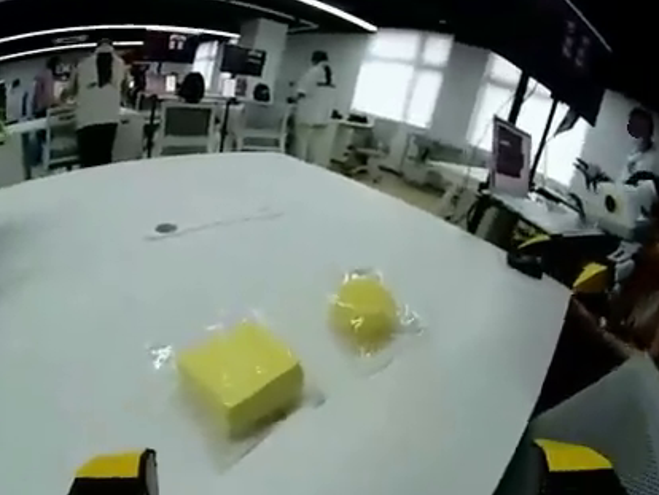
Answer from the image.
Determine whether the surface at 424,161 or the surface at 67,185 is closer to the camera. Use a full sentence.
Out of the surface at 424,161 and the surface at 67,185, closest to the camera is the surface at 67,185.
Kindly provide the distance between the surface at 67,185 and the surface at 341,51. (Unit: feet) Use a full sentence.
The distance of the surface at 67,185 from the surface at 341,51 is about 19.9 feet.
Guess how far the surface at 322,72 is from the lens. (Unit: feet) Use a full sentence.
The surface at 322,72 lies at roughly 11.0 feet from the camera.
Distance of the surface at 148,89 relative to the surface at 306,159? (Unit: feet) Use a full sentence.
From the surface at 306,159 to the surface at 148,89 it is 6.5 feet.
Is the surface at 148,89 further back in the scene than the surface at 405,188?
No.
